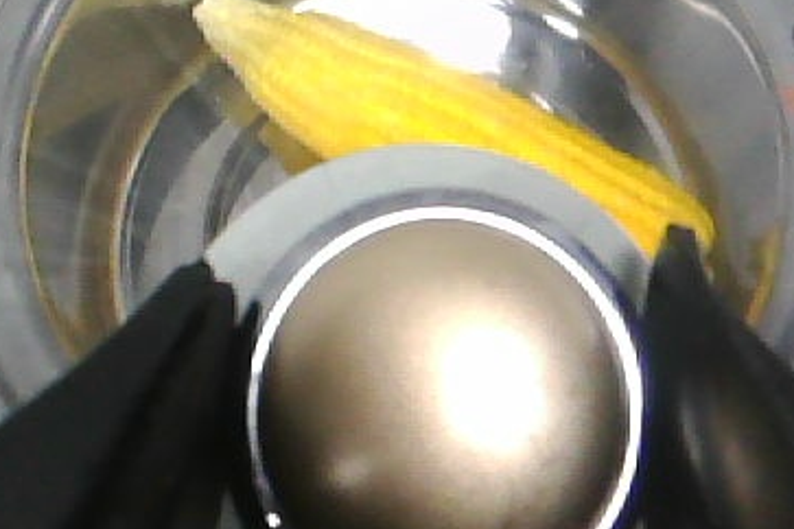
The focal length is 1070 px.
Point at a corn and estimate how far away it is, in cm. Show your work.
Pixel: (351, 90)
Opposite edges: (206, 40), (713, 233)
Apparent span = √((713 − 206)² + (233 − 40)²) = 542 px
Real span ≈ 17.2 cm
Depth = focal length × real span ÷ apparent span = 1070 × 17.2 ÷ 542 = 34.0 cm
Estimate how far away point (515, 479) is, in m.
0.103
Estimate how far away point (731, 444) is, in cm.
9.1
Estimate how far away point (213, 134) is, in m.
0.360
